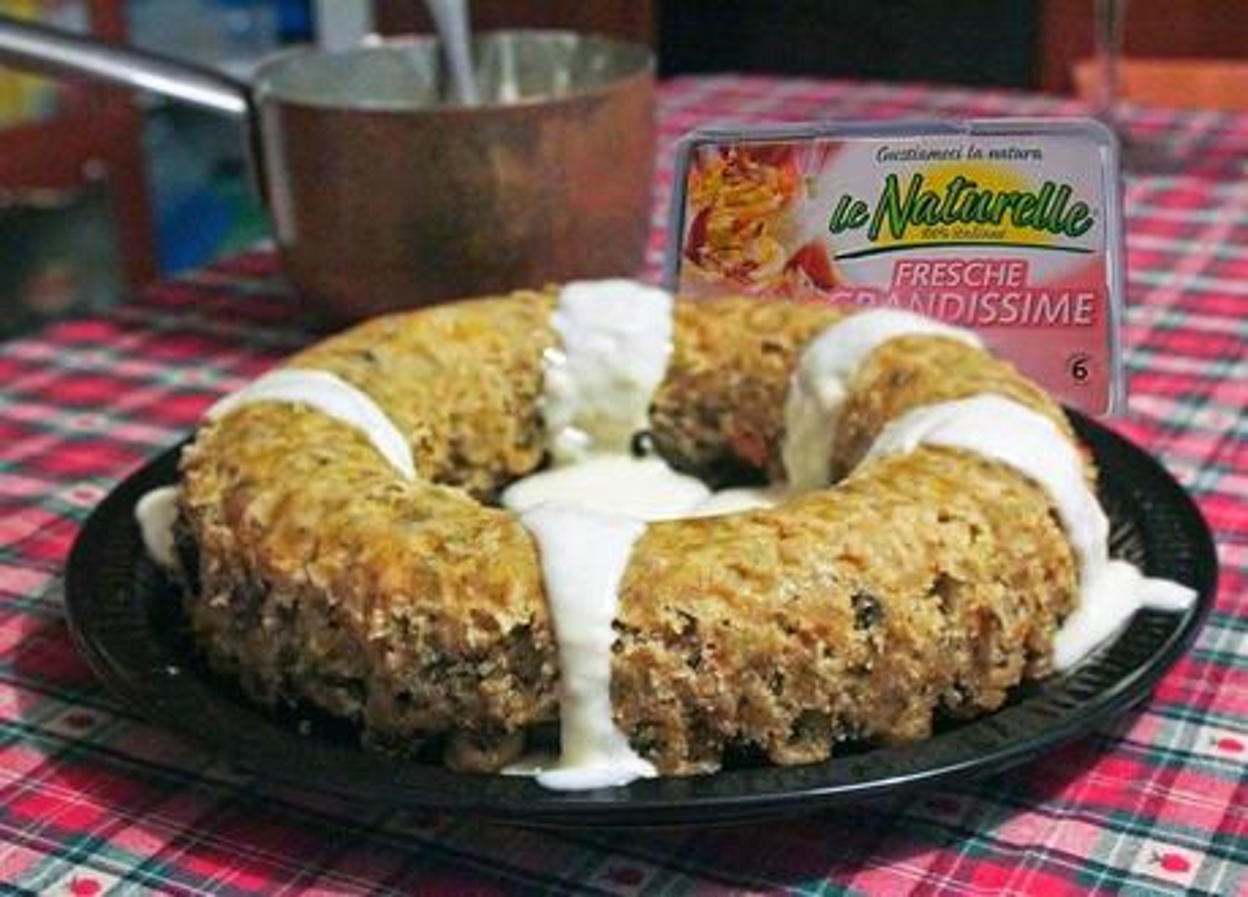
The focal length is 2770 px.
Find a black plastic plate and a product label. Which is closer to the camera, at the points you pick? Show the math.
Black plastic plate: at (335, 759), depth ~ 76.3 cm
Product label: at (920, 237), depth ~ 84.0 cm
Comparison: 76.3 < 84.0
Closer: black plastic plate
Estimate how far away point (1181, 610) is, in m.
0.831
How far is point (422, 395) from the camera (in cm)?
92.1
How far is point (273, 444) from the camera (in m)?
0.841
